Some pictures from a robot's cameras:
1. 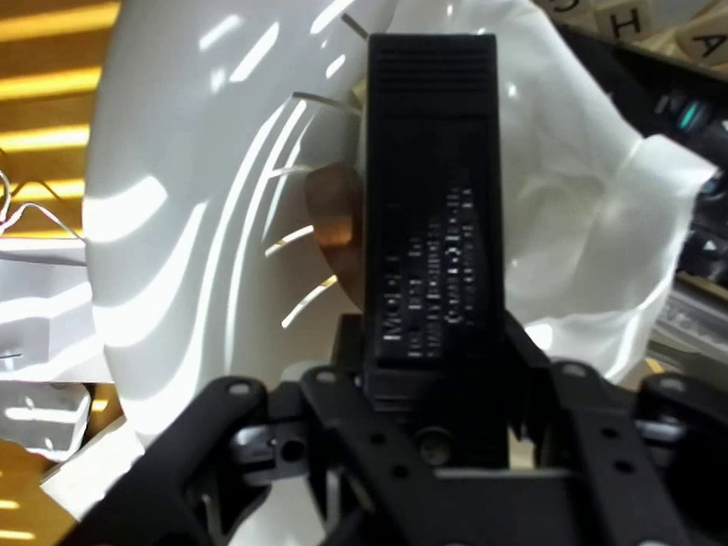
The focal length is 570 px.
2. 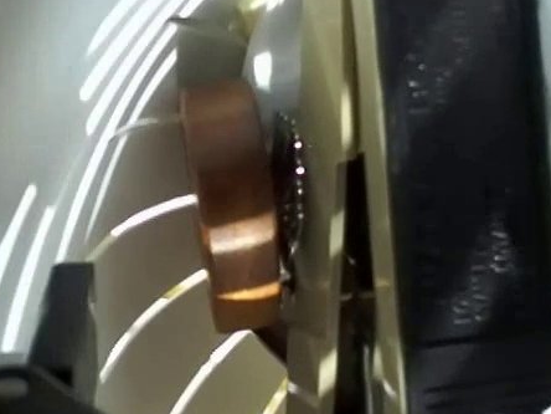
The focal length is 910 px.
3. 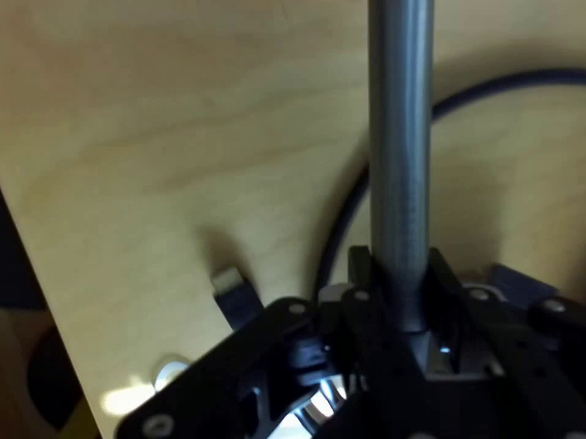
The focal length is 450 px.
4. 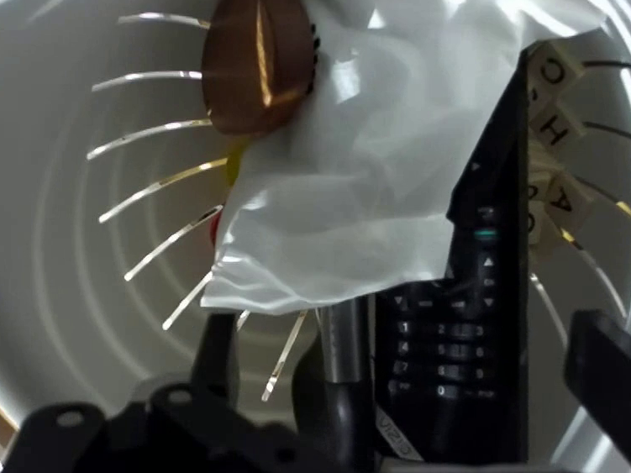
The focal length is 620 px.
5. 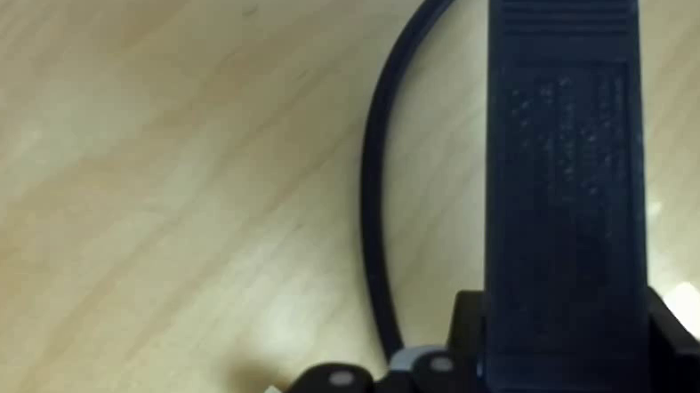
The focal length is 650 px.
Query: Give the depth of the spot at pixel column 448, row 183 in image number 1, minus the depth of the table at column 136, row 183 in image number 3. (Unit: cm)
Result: -6 cm
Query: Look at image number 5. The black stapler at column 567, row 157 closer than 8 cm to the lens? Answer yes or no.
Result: no
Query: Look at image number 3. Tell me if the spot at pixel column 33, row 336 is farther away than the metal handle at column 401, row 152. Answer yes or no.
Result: yes
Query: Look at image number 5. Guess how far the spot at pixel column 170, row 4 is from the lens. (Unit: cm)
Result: roughly 26 cm
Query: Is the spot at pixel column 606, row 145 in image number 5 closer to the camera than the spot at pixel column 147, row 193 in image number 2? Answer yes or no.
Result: yes
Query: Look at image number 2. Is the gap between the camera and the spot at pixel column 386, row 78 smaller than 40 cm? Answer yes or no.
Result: yes
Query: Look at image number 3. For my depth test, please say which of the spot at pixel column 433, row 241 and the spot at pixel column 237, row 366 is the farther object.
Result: the spot at pixel column 433, row 241
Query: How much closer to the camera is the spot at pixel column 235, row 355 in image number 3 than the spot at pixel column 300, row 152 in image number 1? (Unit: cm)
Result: 11 cm
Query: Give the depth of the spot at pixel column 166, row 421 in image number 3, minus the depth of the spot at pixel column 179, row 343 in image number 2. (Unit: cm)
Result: -16 cm
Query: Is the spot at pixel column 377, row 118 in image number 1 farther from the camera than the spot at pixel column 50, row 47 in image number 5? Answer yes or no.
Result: no
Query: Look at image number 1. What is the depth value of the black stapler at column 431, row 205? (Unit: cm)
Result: roughly 15 cm
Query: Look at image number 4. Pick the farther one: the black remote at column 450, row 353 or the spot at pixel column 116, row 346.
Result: the spot at pixel column 116, row 346
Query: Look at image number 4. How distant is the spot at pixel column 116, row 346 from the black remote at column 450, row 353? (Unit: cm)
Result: roughly 13 cm
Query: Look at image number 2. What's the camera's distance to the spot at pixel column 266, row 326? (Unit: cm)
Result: roughly 23 cm
